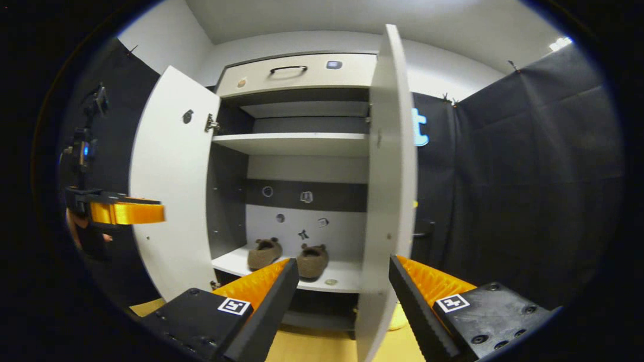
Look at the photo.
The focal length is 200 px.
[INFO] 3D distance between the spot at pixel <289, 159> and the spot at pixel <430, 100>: 102 centimeters.
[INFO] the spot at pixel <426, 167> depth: 96 centimeters.
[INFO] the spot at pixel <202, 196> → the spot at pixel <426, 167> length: 107 centimeters.
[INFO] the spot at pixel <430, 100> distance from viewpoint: 100 centimeters.
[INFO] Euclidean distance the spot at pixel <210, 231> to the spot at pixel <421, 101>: 137 centimeters.
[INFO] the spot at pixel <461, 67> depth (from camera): 163 centimeters.
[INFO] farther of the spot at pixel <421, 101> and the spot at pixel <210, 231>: The spot at pixel <421, 101>.
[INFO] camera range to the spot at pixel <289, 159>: 75 centimeters.
